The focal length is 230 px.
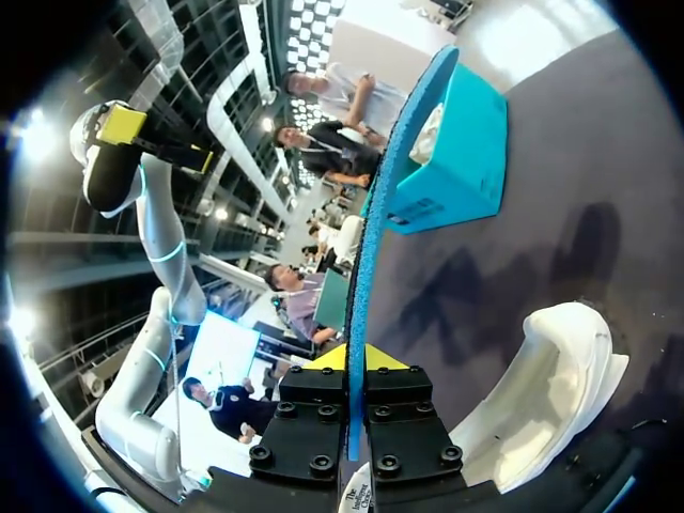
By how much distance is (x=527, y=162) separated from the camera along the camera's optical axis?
243 millimetres

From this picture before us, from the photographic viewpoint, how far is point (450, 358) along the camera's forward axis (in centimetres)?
28.4

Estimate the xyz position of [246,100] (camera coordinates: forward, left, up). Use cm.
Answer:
(437.5, 299.6, 438.1)

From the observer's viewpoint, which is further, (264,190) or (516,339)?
(264,190)

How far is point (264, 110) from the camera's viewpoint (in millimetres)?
5137

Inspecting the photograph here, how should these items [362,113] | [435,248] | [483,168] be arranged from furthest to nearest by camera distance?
[362,113]
[435,248]
[483,168]

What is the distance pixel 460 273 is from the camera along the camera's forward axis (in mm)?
341

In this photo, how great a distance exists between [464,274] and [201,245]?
676.4 centimetres

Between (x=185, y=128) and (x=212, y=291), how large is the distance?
4650 millimetres

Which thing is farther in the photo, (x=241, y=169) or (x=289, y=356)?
(x=241, y=169)

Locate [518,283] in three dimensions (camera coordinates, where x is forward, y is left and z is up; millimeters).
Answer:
(219, -194, -25)

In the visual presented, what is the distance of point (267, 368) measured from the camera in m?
3.839

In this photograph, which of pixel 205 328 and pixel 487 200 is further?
pixel 205 328

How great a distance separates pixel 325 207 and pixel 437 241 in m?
7.065

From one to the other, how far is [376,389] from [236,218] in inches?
297.85

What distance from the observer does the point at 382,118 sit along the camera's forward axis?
4.218 ft

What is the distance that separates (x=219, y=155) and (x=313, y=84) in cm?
494.7

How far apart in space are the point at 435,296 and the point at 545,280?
21.8cm

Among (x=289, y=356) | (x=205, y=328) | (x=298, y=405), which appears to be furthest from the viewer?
(x=289, y=356)

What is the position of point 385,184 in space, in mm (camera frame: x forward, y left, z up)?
(76, -10, 28)

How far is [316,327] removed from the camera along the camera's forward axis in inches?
65.41

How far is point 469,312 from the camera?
287 millimetres

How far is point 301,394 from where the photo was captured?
0.070 metres
